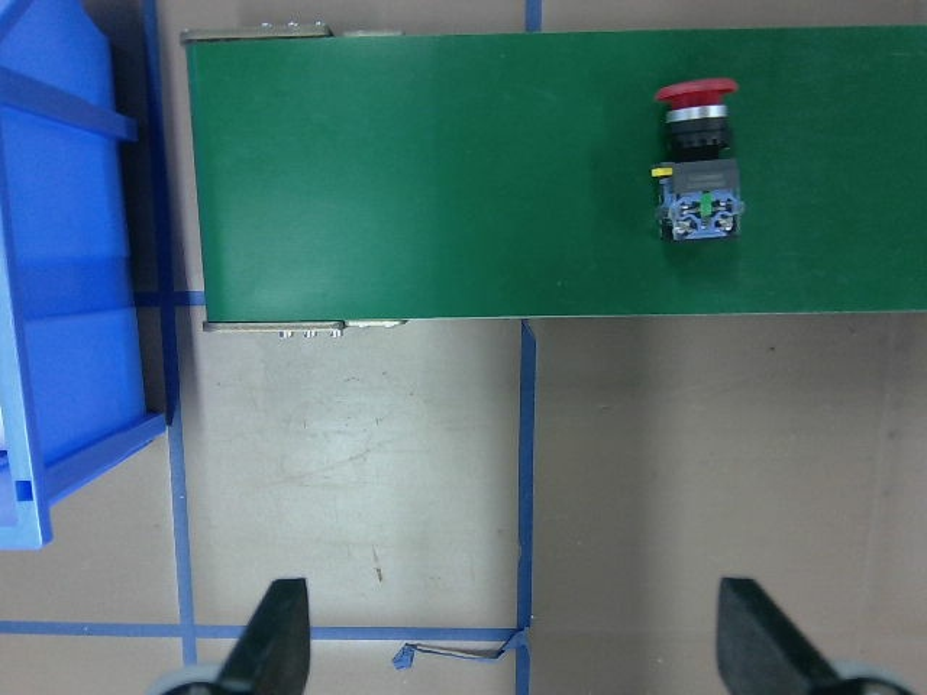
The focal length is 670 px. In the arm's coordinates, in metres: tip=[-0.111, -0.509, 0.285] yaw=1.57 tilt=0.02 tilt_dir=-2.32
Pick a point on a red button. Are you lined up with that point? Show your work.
Red button: at (698, 159)
Spot straight below the gripper: (494, 391)
Gap right in the image ~ 0.104 m
Gap up in the image ~ 0.133 m
Image right, in the arm's axes = (cos(yaw), sin(yaw)) = (cos(1.57), sin(1.57)) = (0.001, 1.000)
Image up, in the arm's axes = (-sin(yaw), cos(yaw)) = (-1.000, 0.001)
Move = gap right * image right + gap up * image up = 0.104 * (0.001, 1.000) + 0.133 * (-1.000, 0.001) = (-0.133, 0.104) m
New position = tip + move = (-0.111, -0.509) + (-0.133, 0.104) = (-0.244, -0.405) m
Length of the move = sqrt((-0.133)**2 + 0.104**2) = 0.169 m
Lined up (within 0.02 m)? 0.169 >= 0.02, so no
